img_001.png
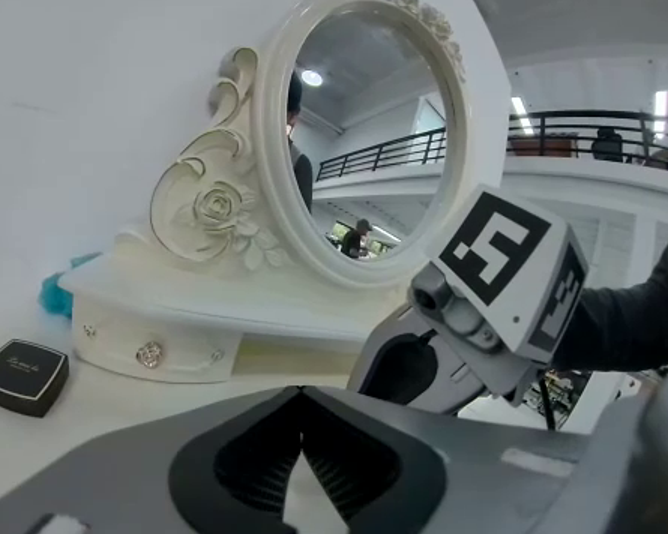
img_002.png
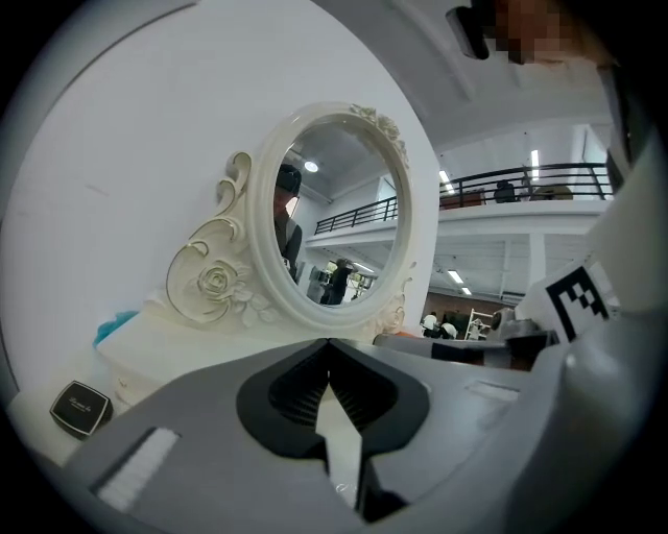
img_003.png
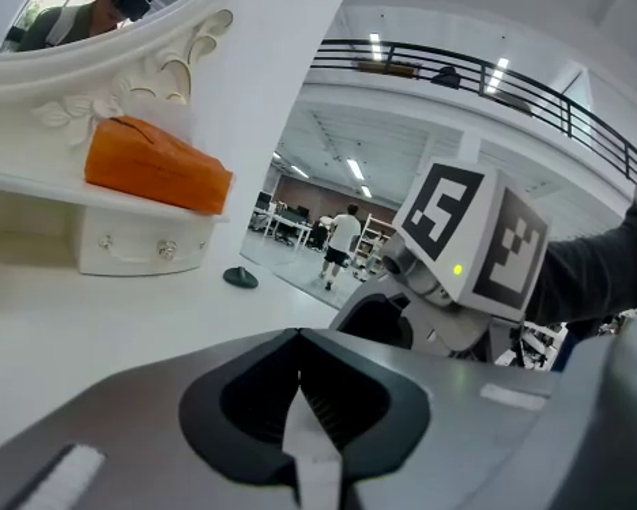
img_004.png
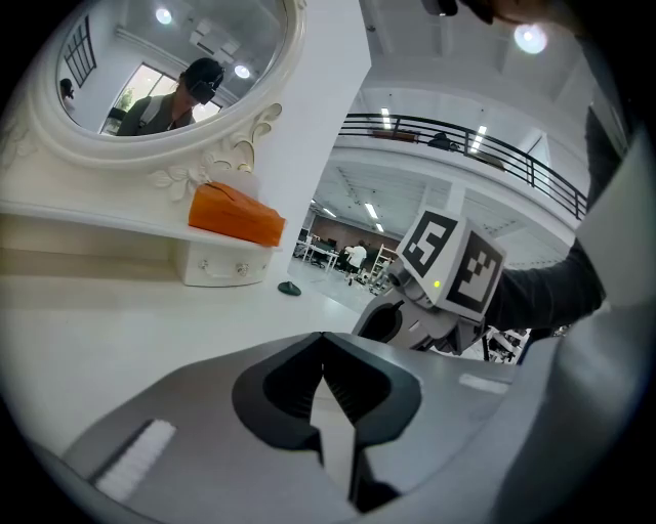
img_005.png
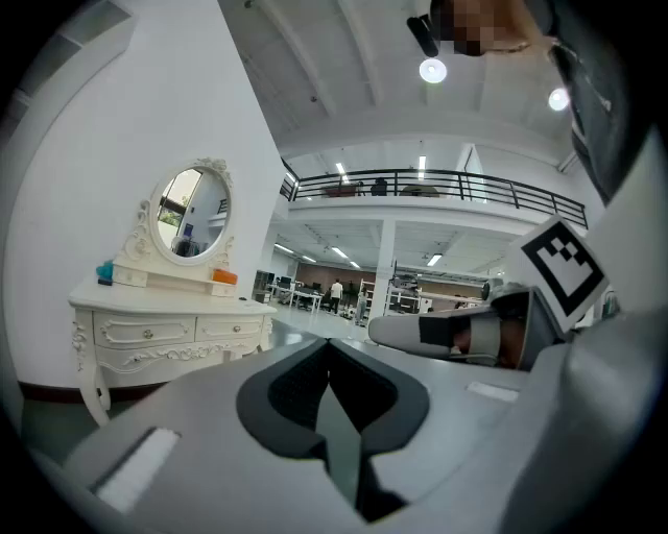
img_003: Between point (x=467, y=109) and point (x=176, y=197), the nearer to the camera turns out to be point (x=176, y=197).
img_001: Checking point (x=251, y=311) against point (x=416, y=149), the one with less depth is point (x=251, y=311).
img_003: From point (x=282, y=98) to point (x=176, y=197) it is 46.8 cm.
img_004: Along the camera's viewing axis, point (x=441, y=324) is 10.3 cm out.
